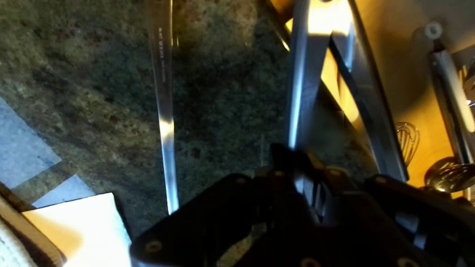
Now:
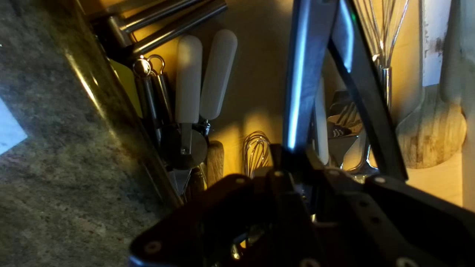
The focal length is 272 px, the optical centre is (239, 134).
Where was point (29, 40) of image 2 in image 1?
[281, 78]
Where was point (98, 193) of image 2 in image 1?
hidden
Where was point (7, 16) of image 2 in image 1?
[266, 65]
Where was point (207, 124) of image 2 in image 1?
hidden
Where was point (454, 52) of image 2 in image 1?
out of view
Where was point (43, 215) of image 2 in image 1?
hidden
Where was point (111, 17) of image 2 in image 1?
hidden
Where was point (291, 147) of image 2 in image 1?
moved
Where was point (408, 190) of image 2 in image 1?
on the gripper
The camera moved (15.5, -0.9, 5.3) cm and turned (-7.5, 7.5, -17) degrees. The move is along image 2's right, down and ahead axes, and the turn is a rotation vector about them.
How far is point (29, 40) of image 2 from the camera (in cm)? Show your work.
Match in image 1: (281, 78)
Lens distortion: small
Without the rotation = (281, 78) rotated by (7.5, -7.5, 17) degrees = (266, 51)
Disparity in x = 266 - 29 = 237 px
Pixels from centre = 266 - 239 = 27 px
Depth = (focal length · move right - pixels from centre · move ahead) / disparity = (272 · 15.5 - 27 · 5.3) / 237 = (4216 - 143.1) / 237 = 4072.9 / 237 = 17.2 cm
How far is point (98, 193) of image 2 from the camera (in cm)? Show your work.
Match in image 1: hidden, so can't triangulate
Estimated depth ≈ 21.7 cm
